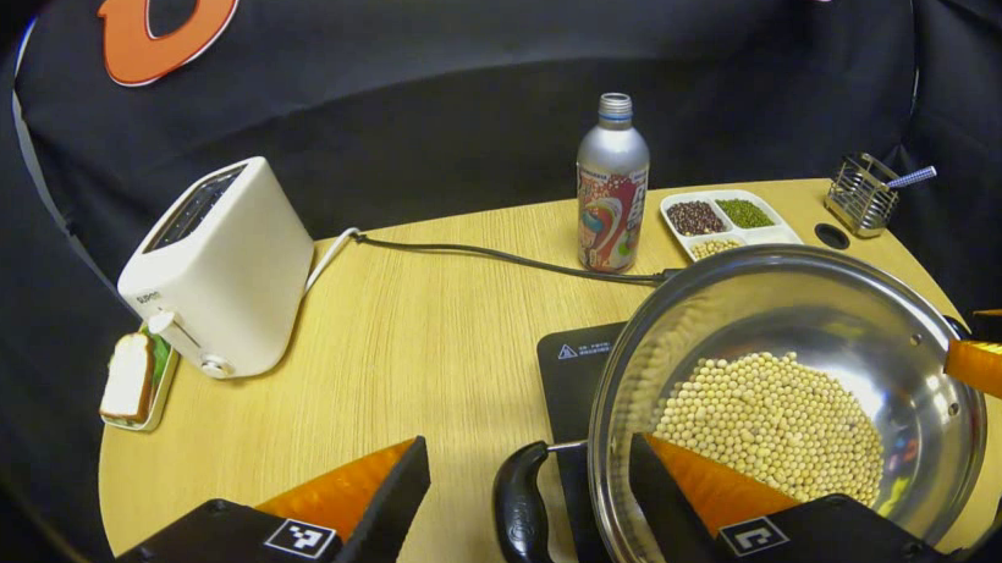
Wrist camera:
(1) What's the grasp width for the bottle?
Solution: 5.8 cm
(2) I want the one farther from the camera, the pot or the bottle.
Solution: the bottle
